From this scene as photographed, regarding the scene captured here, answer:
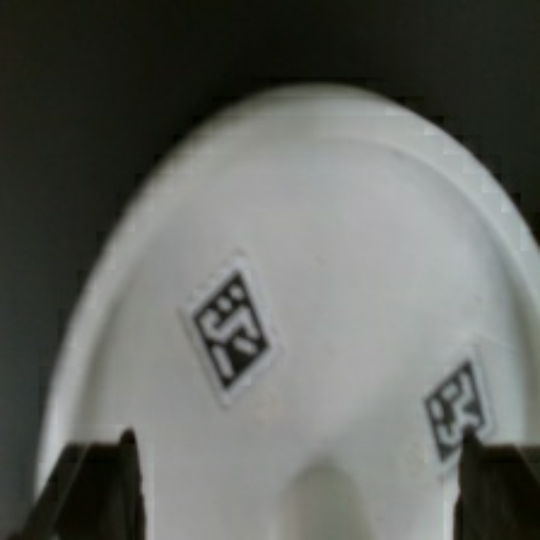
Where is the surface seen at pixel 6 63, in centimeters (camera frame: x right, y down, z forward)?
(-8.7, -3.7, 12.3)

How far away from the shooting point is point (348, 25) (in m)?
0.13

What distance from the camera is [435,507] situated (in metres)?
0.17

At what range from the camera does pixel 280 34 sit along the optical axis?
0.13 metres

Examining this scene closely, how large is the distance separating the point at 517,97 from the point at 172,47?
0.12m

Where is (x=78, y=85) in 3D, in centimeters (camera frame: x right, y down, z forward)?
(-6.5, -3.3, 12.6)

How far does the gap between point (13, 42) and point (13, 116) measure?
0.01 m

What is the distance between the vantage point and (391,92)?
136mm

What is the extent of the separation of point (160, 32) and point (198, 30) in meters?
0.01

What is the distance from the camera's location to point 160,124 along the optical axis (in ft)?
0.43

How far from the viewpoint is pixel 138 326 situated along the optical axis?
5.54 inches

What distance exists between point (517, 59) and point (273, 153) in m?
0.09

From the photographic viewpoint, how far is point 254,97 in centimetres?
13.1

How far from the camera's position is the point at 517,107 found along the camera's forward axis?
5.53 inches

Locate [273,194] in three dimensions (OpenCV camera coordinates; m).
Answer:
(0.000, -0.014, 0.135)

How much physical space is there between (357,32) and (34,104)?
0.358 ft

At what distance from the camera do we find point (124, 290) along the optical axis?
13.7cm

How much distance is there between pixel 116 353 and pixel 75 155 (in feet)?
0.14
